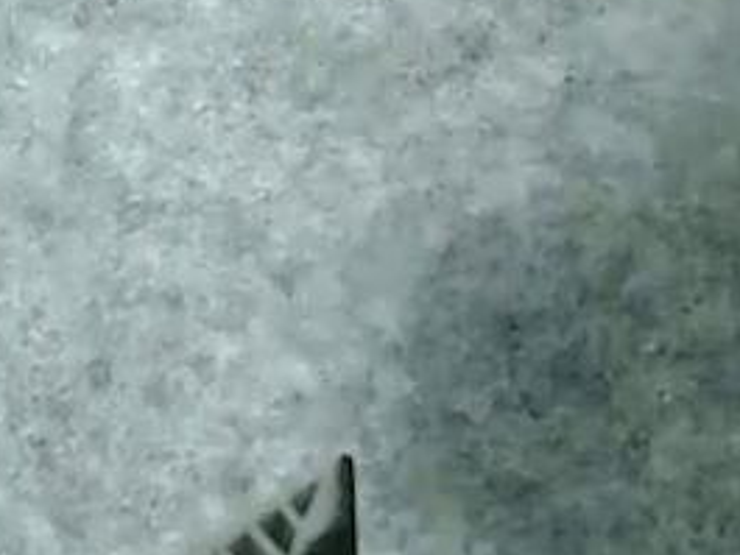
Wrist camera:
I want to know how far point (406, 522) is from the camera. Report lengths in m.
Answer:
Approximately 0.150 metres.
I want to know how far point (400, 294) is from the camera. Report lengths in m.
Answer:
Approximately 0.154 metres.
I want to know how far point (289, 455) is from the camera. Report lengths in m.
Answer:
Approximately 0.154 metres.
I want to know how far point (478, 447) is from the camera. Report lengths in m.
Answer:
Approximately 0.150 metres.
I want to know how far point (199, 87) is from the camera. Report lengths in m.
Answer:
Approximately 0.162 metres.
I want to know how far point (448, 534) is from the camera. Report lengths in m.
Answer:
Approximately 0.149 metres.
